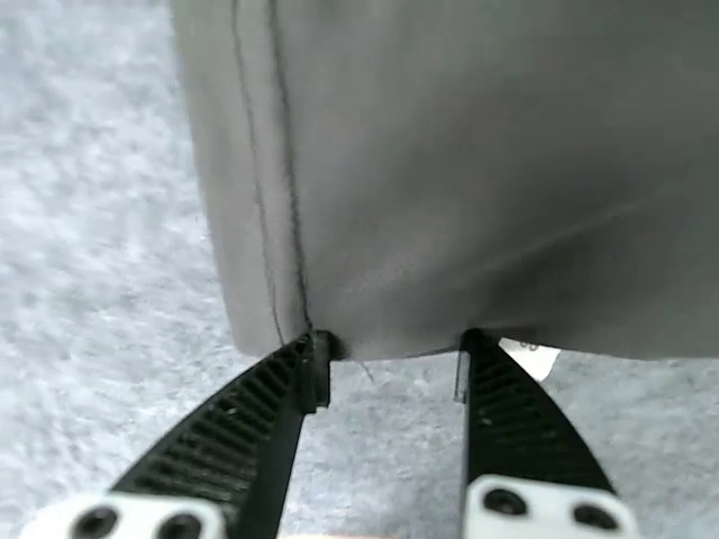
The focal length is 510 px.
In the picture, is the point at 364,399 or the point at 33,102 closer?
the point at 33,102

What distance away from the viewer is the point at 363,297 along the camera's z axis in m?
0.126

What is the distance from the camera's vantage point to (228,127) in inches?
4.10

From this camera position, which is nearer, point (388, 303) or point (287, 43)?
point (287, 43)

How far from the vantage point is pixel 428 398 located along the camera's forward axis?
144 mm

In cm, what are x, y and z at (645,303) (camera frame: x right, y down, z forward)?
(7.2, 1.0, 12.3)

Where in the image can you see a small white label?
[528, 357]

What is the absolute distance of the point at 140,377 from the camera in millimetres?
139

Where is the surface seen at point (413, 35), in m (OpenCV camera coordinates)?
(0.013, -0.042, 0.095)

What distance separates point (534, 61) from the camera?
0.099 metres

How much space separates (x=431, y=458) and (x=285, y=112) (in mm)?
113

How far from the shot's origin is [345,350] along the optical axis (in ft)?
0.435

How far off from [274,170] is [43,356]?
0.270ft

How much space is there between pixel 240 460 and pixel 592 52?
0.098 metres

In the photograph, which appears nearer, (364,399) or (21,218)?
(21,218)

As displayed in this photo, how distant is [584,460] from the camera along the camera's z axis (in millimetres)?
84

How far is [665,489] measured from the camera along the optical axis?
0.170 metres

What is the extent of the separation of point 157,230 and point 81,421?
0.229ft
